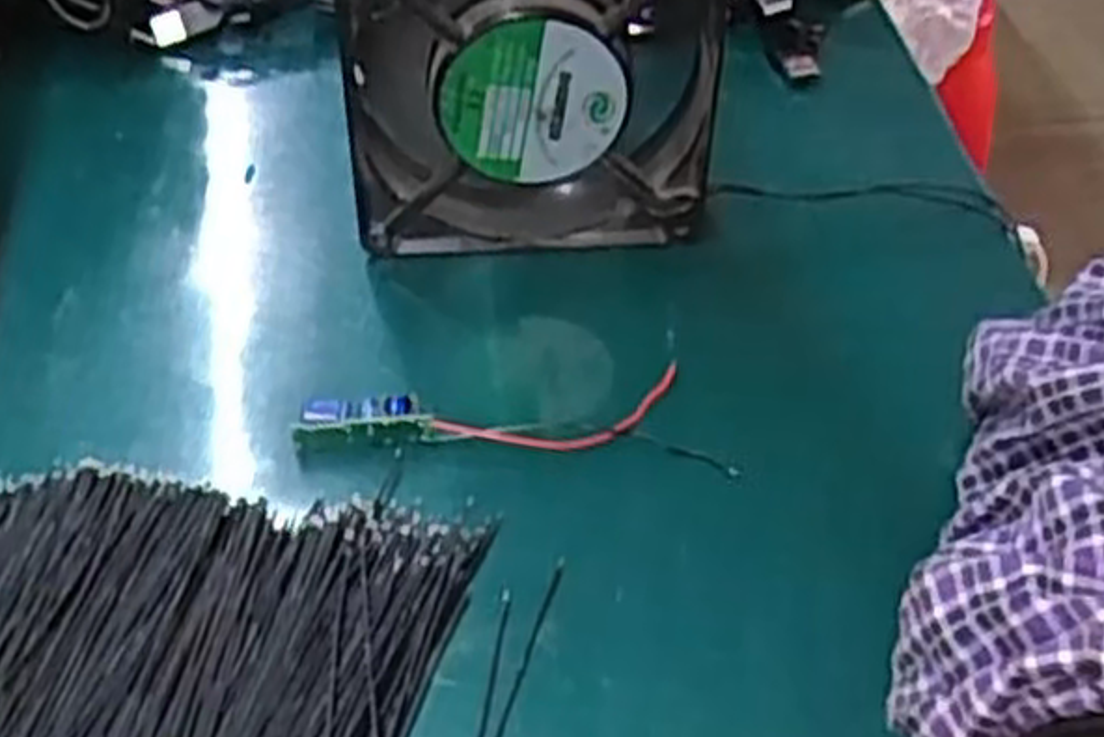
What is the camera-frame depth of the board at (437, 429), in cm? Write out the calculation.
Edges: (292, 431), (733, 465)
Actual size across the view ≈ 13.7 cm
Apparent size = sqrt((733 - 292)^2 + (465 - 431)^2) = 442 px
Focal length ≈ 1360 px
Depth = focal length * actual size / apparent size = 1360 * 13.7 / 442 = 42.2 cm
